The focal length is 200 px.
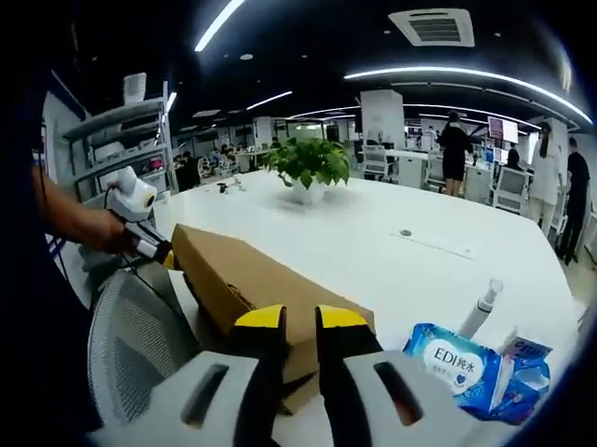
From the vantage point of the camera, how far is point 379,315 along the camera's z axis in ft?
0.984

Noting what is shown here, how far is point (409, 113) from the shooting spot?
4915mm

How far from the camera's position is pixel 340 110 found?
544.5 cm

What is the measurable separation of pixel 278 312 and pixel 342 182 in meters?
1.163

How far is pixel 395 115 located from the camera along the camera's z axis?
14.946 feet

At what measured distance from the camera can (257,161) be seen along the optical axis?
19.439 feet

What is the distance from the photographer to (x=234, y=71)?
3.005m

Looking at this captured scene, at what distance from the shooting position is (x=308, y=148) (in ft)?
2.419

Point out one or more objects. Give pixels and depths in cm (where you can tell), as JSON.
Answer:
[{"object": "potted plant", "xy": [310, 167], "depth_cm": 75.9}, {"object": "white worktop", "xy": [421, 260], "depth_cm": 42.0}, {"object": "white spray bottle", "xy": [479, 306]}, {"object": "blue wipes pack", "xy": [456, 358]}]

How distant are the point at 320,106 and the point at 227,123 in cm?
313.2

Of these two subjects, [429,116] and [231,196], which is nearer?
[231,196]

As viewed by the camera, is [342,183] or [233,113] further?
[233,113]

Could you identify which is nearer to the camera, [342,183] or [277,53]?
[342,183]

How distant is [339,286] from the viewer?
15.22 inches

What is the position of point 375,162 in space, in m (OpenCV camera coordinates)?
(1.365, -1.041, 3.231)

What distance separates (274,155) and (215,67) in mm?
3484

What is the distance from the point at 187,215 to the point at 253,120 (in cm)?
607.6

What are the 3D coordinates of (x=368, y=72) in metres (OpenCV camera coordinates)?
(1.546, -3.295, 3.236)
